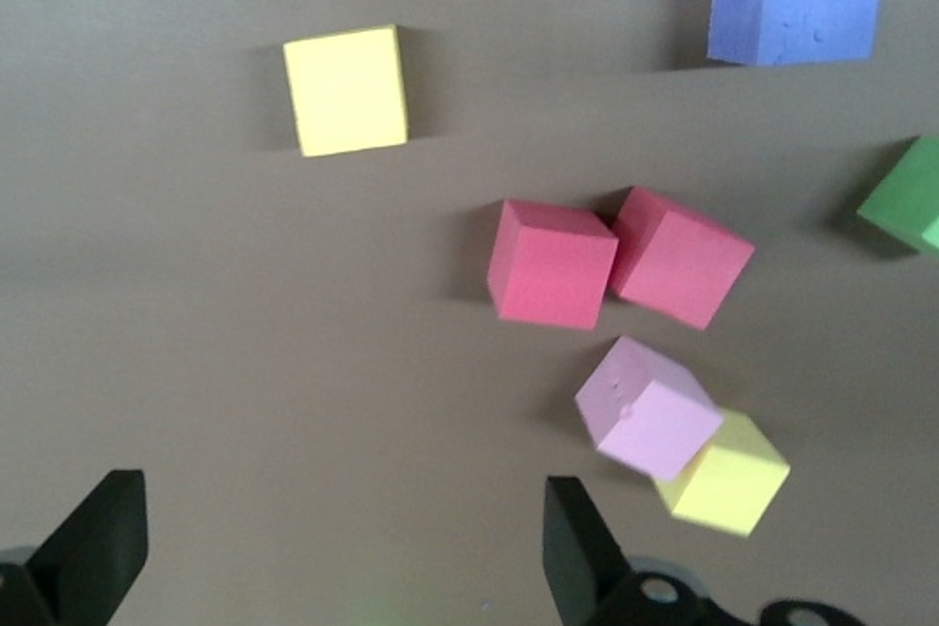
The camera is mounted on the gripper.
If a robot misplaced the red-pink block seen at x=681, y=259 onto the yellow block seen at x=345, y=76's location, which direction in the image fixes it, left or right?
right
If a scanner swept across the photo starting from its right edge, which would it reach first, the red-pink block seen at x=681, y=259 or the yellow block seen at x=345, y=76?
the red-pink block
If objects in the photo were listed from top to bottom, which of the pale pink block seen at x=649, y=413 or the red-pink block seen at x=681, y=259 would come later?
the pale pink block
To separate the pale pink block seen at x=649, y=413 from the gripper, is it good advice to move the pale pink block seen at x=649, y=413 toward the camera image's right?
yes
